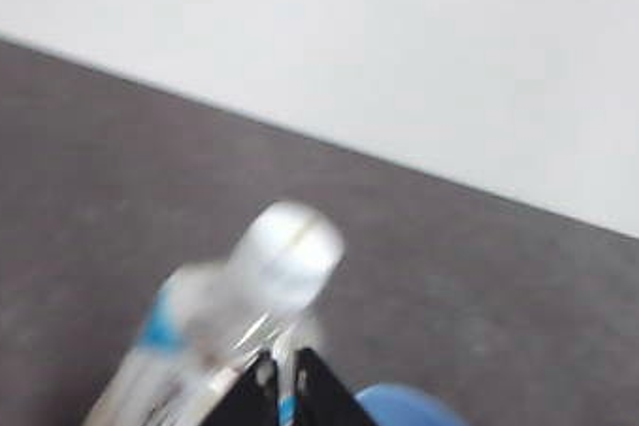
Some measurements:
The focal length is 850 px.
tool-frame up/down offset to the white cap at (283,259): down: 4.8 centimeters
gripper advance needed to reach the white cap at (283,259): 13.6 centimeters
